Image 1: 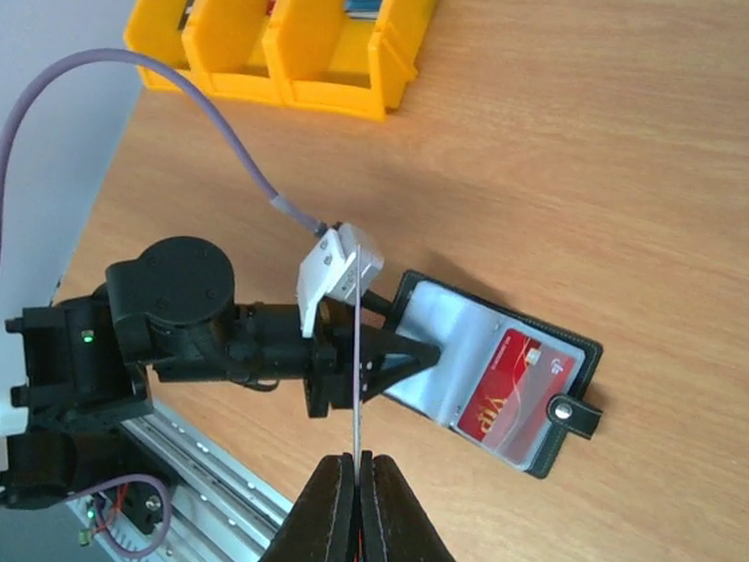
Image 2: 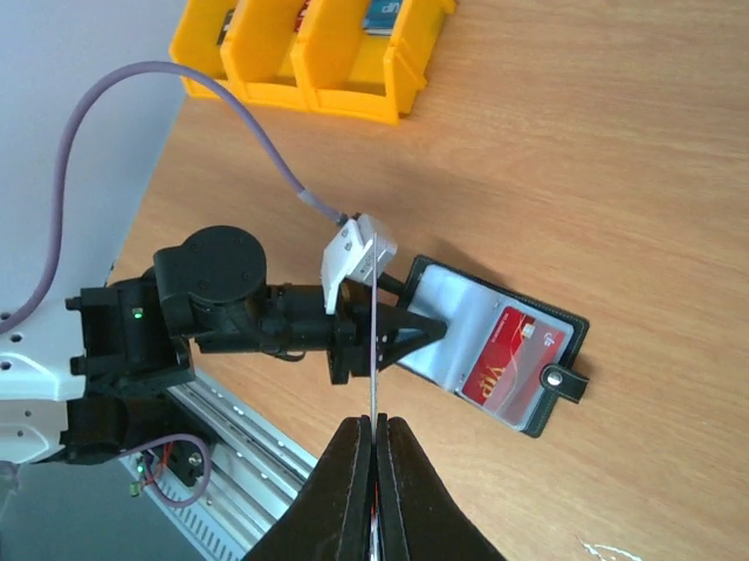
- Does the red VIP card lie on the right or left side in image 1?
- Right
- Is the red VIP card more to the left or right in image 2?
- Right
